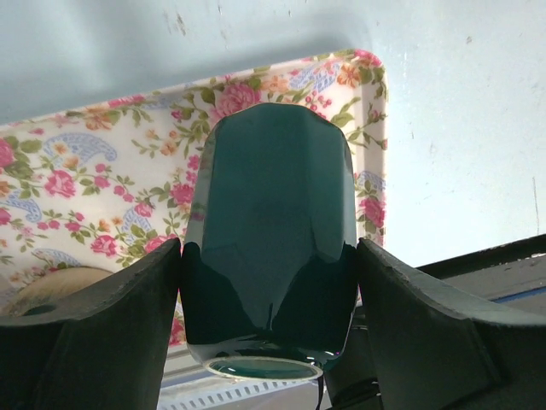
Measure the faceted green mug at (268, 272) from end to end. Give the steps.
Actual span ~ 12.0 cm
Edges: (264, 379), (276, 104)
Span in the image = sqrt((276 - 264)**2 + (379 - 104)**2) = 275 px
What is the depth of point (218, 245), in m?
0.124
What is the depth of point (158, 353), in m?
0.110
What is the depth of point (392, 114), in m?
0.221
